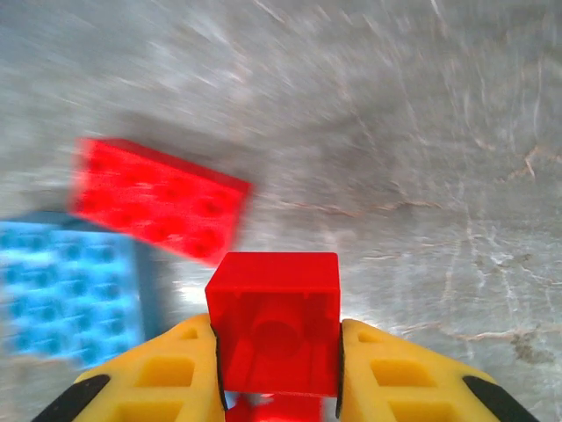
camera-to-red brick distance: 74 mm.
the red brick grasp width: 29 mm.
distance camera to the table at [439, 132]: 122 mm.
